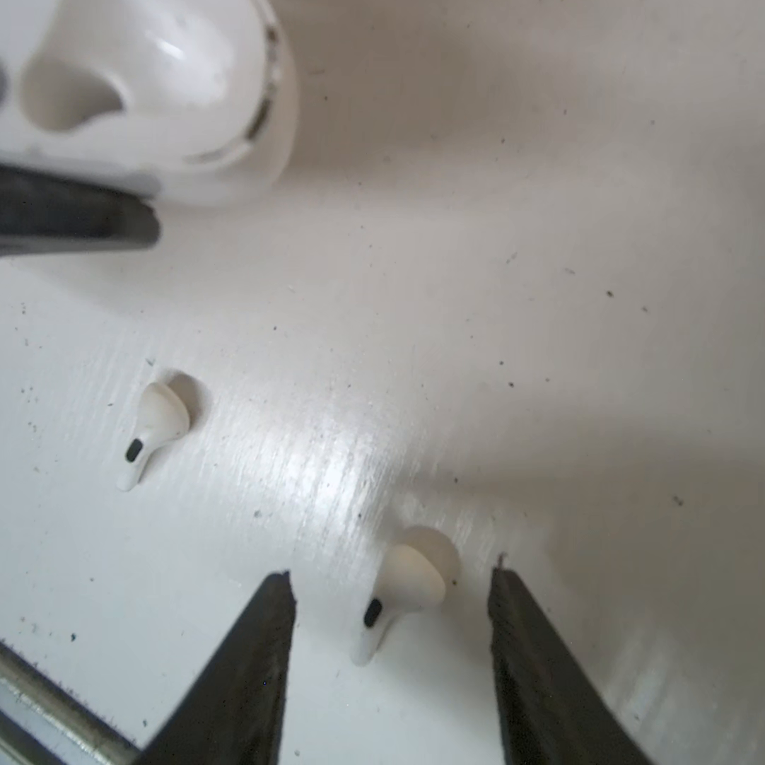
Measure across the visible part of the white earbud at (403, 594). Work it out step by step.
Actual span ≈ 3.8 cm
Edge pixels: (365, 664), (439, 532)
Span in the image = √((439 − 365)² + (664 − 532)²) = 151 px
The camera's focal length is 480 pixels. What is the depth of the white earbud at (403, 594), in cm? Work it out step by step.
Depth = focal length × actual span / span in the image = 480 × 3.8 / 151 = 12.1 cm
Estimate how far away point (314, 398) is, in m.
0.128
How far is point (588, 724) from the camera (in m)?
0.062
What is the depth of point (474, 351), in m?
0.119
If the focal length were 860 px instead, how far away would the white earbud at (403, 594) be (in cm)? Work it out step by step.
Depth = focal length × actual span / span in the image = 860 × 3.8 / 151 = 21.6 cm
